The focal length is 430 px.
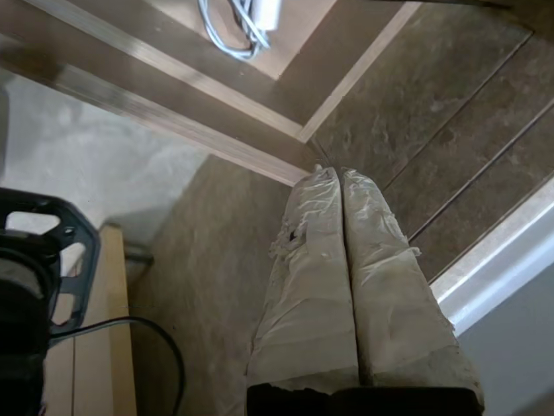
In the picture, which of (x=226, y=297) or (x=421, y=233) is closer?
(x=421, y=233)

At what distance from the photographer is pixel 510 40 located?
1.550ft

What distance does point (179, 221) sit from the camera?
3.468 feet

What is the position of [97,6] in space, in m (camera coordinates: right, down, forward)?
(-0.180, -0.203, 0.439)

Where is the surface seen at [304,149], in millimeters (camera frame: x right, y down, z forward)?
(36, -74, 543)

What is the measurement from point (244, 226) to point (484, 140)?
1.566 ft

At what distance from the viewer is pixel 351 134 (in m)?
0.649

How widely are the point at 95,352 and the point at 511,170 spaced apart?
0.803 meters

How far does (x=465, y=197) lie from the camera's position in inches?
18.88

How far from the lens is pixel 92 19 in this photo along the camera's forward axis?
424 mm

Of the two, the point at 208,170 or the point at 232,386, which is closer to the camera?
the point at 232,386

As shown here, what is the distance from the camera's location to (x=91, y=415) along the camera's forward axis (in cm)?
78.6

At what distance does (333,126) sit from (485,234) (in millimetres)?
315

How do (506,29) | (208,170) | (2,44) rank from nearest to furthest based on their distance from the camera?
(2,44), (506,29), (208,170)

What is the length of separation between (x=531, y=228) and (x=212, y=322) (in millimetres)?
576

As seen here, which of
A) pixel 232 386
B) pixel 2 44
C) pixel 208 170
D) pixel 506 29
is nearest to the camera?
pixel 2 44

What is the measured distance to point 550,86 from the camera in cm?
42.7

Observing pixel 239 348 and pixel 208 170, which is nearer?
pixel 239 348

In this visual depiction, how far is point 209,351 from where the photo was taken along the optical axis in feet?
2.590

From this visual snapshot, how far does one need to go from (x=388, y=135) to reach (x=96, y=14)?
1.251ft

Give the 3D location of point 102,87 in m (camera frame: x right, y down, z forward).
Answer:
(-0.154, -0.107, 0.385)

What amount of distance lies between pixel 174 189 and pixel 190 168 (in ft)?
0.235

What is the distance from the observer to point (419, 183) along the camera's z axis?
0.532 meters
